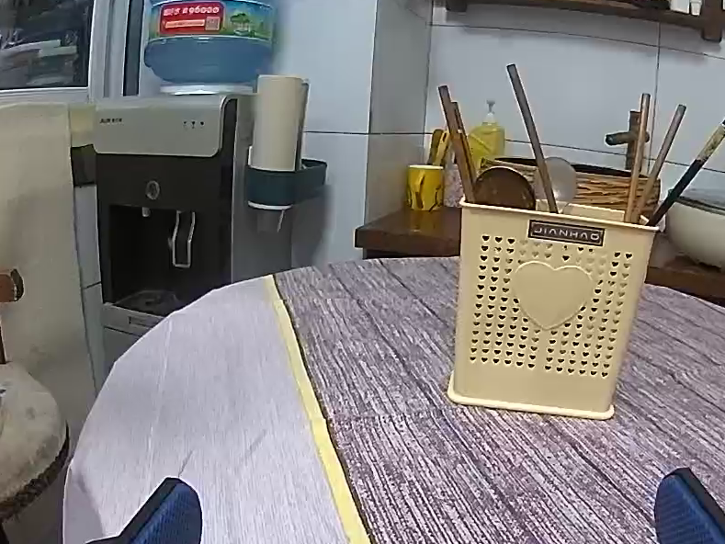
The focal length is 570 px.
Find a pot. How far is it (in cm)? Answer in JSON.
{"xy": [723, 232], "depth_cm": 89.8}
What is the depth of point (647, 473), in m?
0.349
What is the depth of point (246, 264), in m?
1.006
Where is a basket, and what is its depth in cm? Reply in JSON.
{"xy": [549, 286], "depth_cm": 39.0}
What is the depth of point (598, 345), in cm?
40.4
